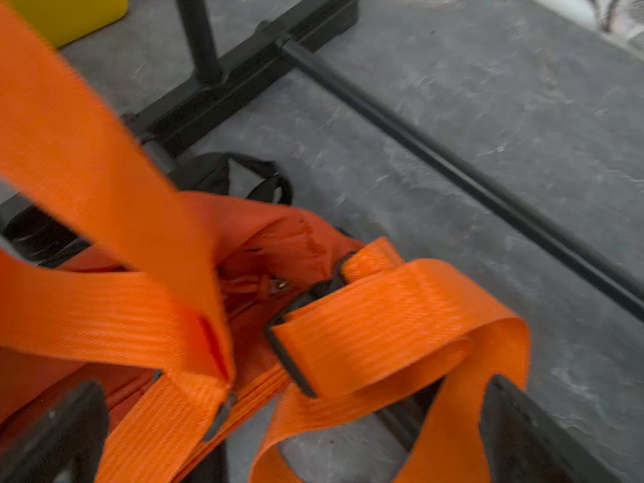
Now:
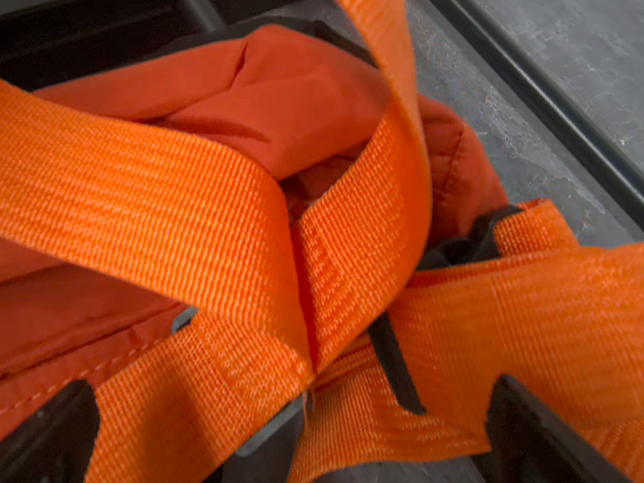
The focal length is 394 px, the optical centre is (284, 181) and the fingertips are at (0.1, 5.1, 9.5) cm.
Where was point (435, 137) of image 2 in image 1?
[287, 227]
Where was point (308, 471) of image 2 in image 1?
[264, 445]
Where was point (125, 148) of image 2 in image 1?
[94, 288]
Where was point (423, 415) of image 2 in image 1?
[316, 398]
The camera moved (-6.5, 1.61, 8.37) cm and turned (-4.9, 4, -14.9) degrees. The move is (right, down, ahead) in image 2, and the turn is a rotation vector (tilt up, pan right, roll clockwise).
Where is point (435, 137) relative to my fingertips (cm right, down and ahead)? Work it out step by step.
Match in image 1: (287, 227)
Lens distortion: small
Without the rotation = (287, 227) rotated by (4.9, -4, 14.9) degrees = (252, 189)
Disparity in x = 252 - 435 = -183 px
Pixels from centre = 252 - 284 = -32 px
Depth = (focal length * move right - pixels from centre * move ahead) / disparity = (394 * (-6.5) - (-32) * 8.37) / (-183) = (-2561 - (-267.84)) / (-183) = -2293.16 / (-183) = 12.5 cm
Right of the camera = (x - centre x) * depth / focal length = (435 - 284) * 12.5 / 394 = 4.8 cm
Down from the camera = (y - centre y) * depth / focal length = (137 - 181) * 12.5 / 394 = -1.4 cm
From the fingertips = (right, down, depth) - fingertips = (4.8, -1.4, 12.5) - (0.1, 5.1, 9.5) = (4.7, -6.5, 3.0) cm
Would closing now pinch that exact spot? no
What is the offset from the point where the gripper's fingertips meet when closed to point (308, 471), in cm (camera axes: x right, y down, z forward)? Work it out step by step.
Match in image 1: (264, 445)
Lens distortion: small
Without the rotation = (264, 445) rotated by (4.9, -4, 14.9) degrees = (178, 385)
Disparity in x = 178 - 308 = -130 px
Pixels from centre = 178 - 284 = -106 px
Depth = (focal length * move right - pixels from centre * move ahead) / disparity = (394 * (-6.5) - (-106) * 8.37) / (-130) = (-2561 - (-887.22)) / (-130) = -1673.78 / (-130) = 12.9 cm
Right of the camera ~ 0.8 cm
Down from the camera ~ 8.9 cm
From the fingertips = (right, down, depth) - fingertips = (0.8, 8.9, 12.9) - (0.1, 5.1, 9.5) = (0.7, 3.8, 3.4) cm
Would closing now pinch that exact spot? no
